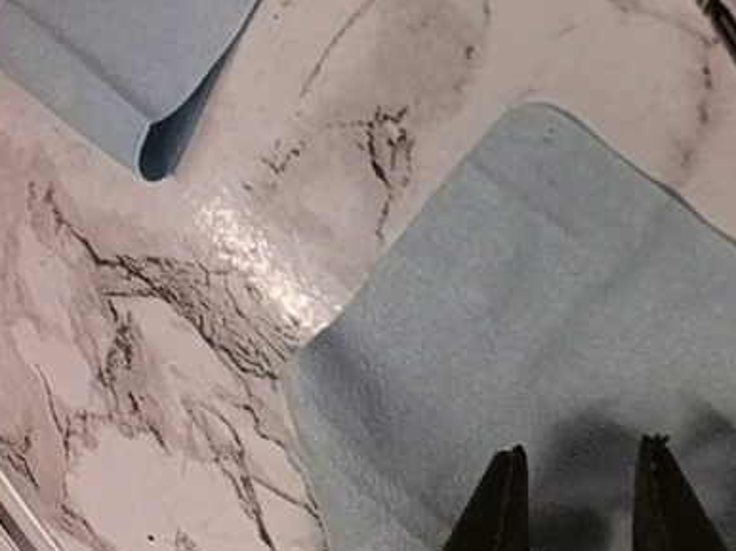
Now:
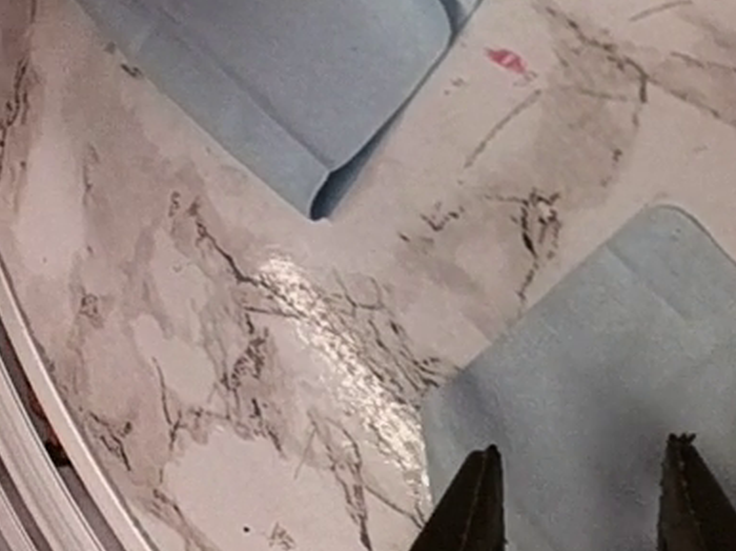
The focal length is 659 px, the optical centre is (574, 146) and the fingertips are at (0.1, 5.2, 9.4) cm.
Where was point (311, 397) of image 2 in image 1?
[183, 382]
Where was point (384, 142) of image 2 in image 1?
[217, 85]
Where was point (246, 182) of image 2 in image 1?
[91, 156]
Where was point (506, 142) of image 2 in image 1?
[342, 58]
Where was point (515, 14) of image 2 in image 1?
out of view
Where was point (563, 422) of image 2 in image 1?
[447, 378]
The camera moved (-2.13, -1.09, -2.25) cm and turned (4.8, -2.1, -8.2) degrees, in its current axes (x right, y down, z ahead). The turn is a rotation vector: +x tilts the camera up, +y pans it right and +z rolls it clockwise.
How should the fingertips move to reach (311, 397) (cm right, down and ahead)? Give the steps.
Match in image 1: (183, 382)
Lens distortion: too large to triangulate
Estimated depth: about 12.7 cm
Right of the camera: about -5.6 cm
Down from the camera: about 5.4 cm
Offset = (right, down, depth) - fingertips = (-5.6, 5.4, 12.7) - (0.1, 5.2, 9.4) = (-5.7, 0.2, 3.3) cm
Between the fingers? no
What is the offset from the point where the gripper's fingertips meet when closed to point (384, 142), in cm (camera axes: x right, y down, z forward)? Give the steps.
Match in image 1: (217, 85)
Lens distortion: too large to triangulate
Estimated depth: about 13.9 cm
Right of the camera = (x - centre x) * depth / focal length = (384 - 574) * 13.9 / 659 = -4.0 cm
Down from the camera = (y - centre y) * depth / focal length = (142 - 146) * 13.9 / 659 = -0.1 cm
Offset = (right, down, depth) - fingertips = (-4.0, -0.1, 13.9) - (0.1, 5.2, 9.4) = (-4.1, -5.3, 4.5) cm
Between the fingers? no
